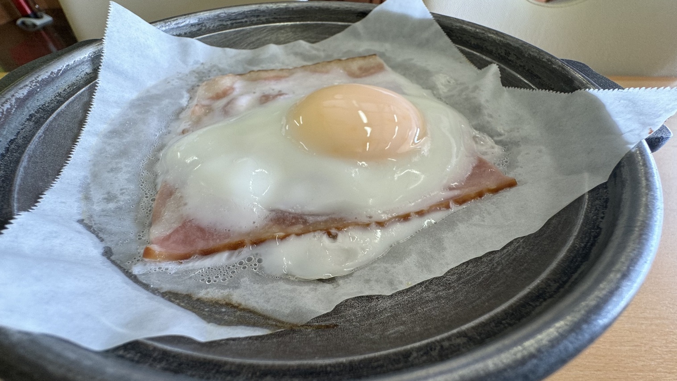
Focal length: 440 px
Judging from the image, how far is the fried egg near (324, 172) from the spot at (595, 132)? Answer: 0.08 metres
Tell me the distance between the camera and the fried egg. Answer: 0.13 metres
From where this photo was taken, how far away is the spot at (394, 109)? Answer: 0.14 metres
